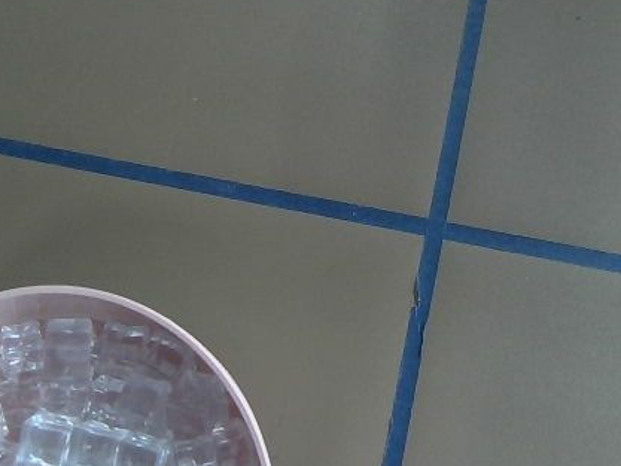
Input: Work out how far the spot at pixel (113, 444) is from the camera's viewpoint. Report lengths in cm. Return JSON.
Output: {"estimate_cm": 33.9}
Input: Estimate the distance between the camera and the spot at pixel (93, 365). Report lengths in cm. Return JSON.
Output: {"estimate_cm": 34.9}
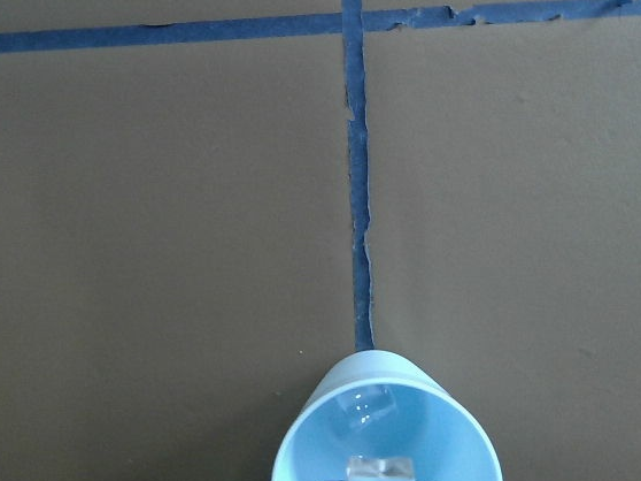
Input: Work out how far the spot at pixel (222, 176) is from the camera's viewpoint. Report lengths in cm. Return JSON.
Output: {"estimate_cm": 26.1}
Input: Estimate the distance between the camera and the spot at pixel (98, 114). Report lengths in cm. Return JSON.
Output: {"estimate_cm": 26.3}
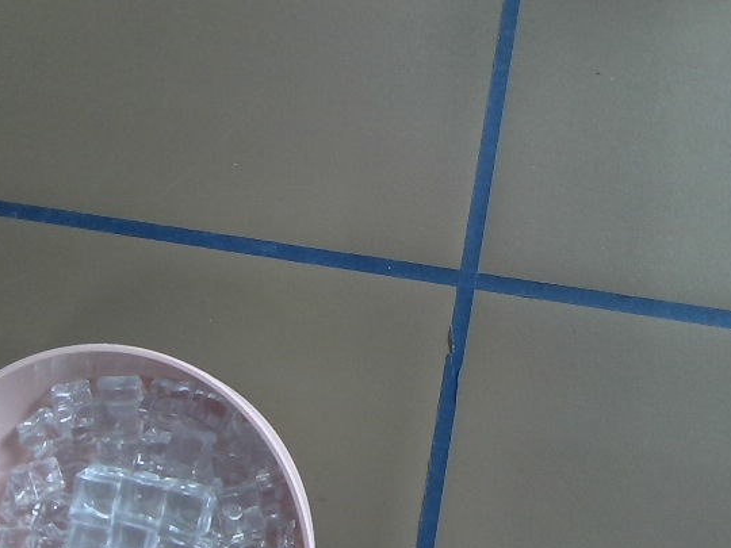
Input: Work out how far the spot at pixel (663, 238) is from the camera's viewpoint. Report lengths in cm. Return JSON.
Output: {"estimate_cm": 35.6}
Input: Estimate the distance between the camera and the spot at pixel (375, 200). Report lengths in cm. Return JSON.
Output: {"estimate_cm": 38.0}
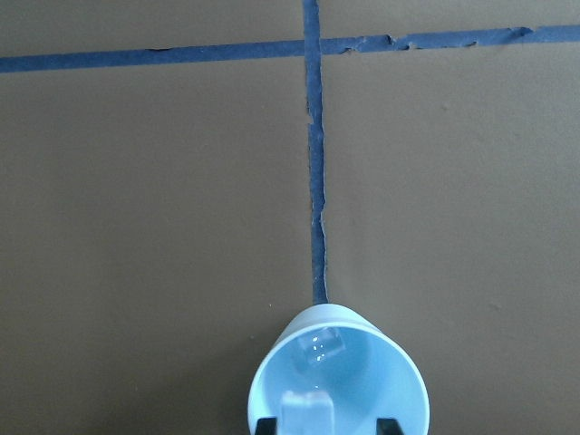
Input: Work out how far the spot at pixel (459, 98) is from the camera's viewpoint. Report lengths in cm. Return JSON.
Output: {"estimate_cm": 25.5}
Input: Estimate the distance between the camera and the spot at pixel (102, 84). Report lengths in cm. Return JSON.
Output: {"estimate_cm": 26.4}
